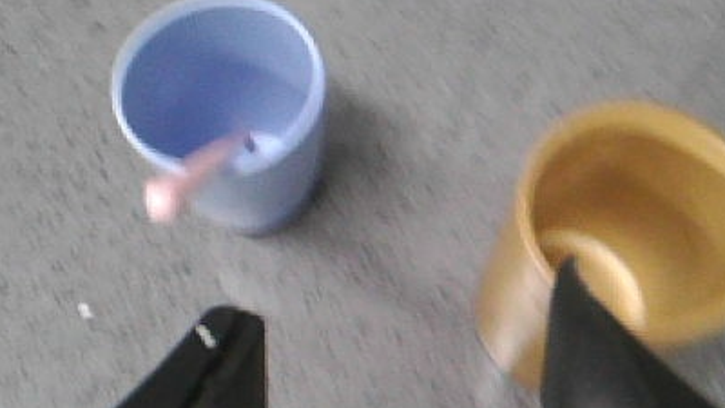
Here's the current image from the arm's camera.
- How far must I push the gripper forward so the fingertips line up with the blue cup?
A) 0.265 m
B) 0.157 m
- A)
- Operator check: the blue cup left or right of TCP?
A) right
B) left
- B)
